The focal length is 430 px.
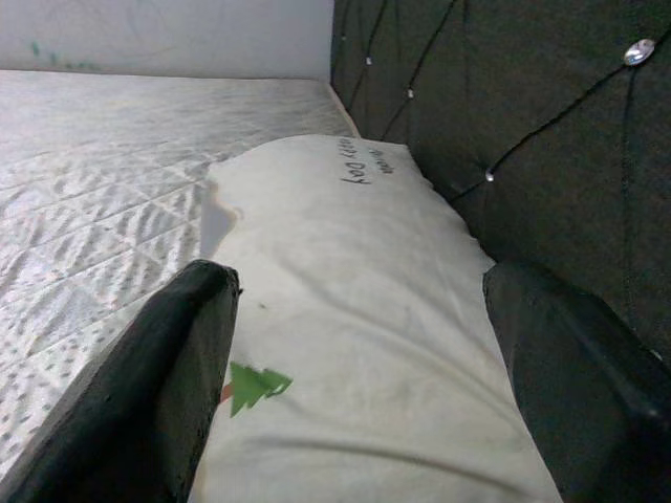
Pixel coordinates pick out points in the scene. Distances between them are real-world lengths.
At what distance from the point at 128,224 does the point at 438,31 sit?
532 mm

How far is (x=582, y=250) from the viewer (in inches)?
14.00

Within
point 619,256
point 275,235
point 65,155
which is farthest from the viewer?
point 65,155

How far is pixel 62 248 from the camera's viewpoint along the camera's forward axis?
1.951ft

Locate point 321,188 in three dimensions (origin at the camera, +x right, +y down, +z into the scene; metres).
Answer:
(-0.016, -0.064, 0.456)

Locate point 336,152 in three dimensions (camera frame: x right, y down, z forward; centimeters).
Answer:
(-0.1, -11.9, 53.2)

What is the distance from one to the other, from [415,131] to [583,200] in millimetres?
362

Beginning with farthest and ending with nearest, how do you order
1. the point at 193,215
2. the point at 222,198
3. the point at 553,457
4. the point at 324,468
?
the point at 193,215
the point at 222,198
the point at 324,468
the point at 553,457

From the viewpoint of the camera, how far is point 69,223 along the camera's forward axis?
642 millimetres

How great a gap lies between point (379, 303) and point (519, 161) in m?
0.226

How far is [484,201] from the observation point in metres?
0.498

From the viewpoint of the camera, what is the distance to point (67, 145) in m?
0.843

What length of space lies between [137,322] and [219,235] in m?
0.395

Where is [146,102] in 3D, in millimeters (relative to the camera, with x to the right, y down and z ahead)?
(-474, -363, 1059)

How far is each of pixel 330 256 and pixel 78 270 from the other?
1.275 feet

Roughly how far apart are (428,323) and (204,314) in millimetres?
258

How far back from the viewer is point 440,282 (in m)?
0.349

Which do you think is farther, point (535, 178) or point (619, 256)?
point (535, 178)

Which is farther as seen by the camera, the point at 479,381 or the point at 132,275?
the point at 132,275

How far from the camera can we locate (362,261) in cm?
35.9

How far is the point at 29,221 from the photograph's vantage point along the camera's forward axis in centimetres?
63.7

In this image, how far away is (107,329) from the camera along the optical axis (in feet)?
1.610

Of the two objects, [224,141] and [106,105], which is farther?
[106,105]
